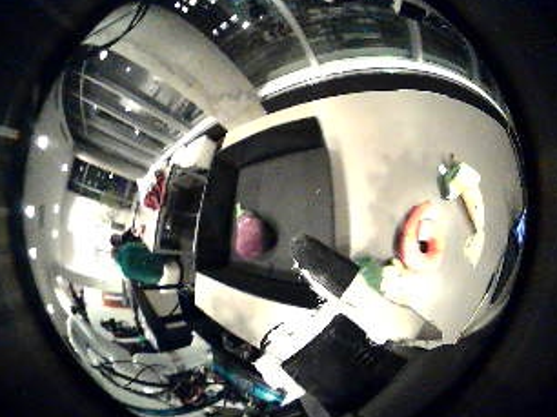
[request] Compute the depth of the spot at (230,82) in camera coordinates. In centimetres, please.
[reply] 94.4
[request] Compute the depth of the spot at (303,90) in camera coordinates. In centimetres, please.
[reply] 111.8
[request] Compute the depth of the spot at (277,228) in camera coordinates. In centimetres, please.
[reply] 40.3
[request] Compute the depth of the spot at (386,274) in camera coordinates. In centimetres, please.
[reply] 21.5
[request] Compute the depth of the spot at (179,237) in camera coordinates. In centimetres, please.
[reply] 193.4
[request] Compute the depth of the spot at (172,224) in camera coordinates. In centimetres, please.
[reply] 216.6
